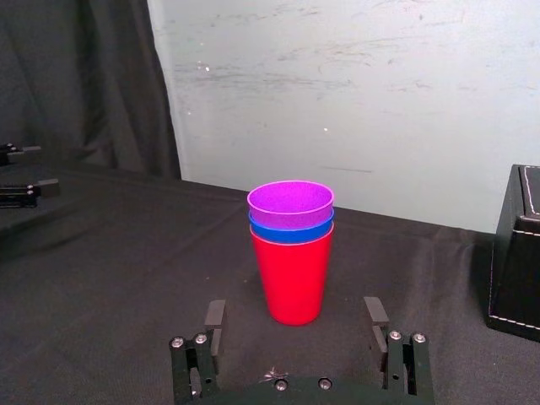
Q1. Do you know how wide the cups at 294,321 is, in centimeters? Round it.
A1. To fit around the cups at 294,321, the fingers should spread 5 cm.

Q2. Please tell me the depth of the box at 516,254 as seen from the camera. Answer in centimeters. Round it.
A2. The box at 516,254 has a depth from the camera of 22 cm.

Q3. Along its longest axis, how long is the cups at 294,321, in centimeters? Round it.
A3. Judging from the image, the cups at 294,321 is about 12 cm long.

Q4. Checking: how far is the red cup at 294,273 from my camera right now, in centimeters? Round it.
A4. From where the picture was taken, the red cup at 294,273 is about 24 cm away.

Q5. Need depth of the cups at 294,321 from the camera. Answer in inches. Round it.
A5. The cups at 294,321 lies at roughly 10 in from the camera.

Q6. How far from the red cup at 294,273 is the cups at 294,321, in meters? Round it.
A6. The actual distance between the cups at 294,321 and the red cup at 294,273 is close to 0.05 m.

